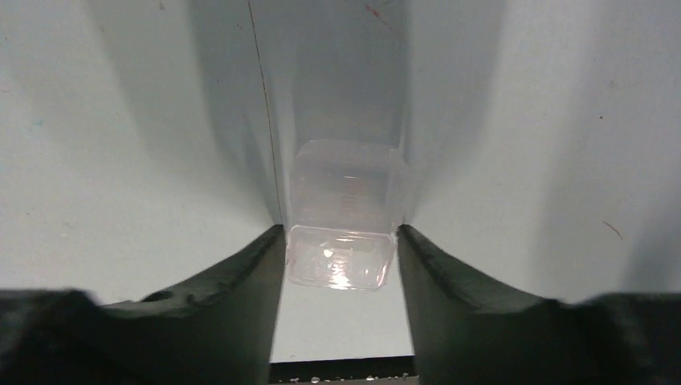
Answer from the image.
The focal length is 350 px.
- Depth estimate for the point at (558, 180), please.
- about 14.2 cm
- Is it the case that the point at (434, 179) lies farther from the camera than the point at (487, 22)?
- yep
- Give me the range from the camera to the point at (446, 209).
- about 14.8 cm
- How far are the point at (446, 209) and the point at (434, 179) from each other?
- about 1.6 cm
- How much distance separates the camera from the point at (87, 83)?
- about 12.3 cm
